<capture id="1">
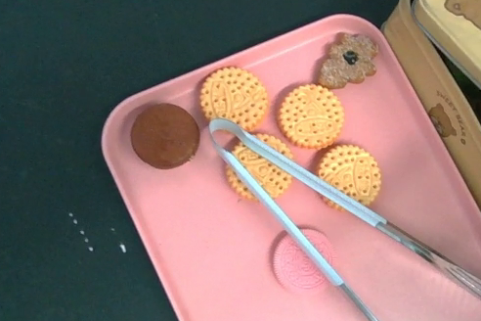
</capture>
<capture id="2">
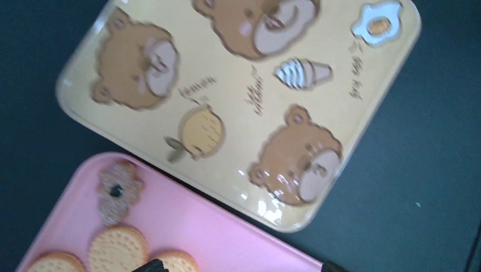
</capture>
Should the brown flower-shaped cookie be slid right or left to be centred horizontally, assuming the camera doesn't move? Right.
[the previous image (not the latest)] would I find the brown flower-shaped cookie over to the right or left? Right.
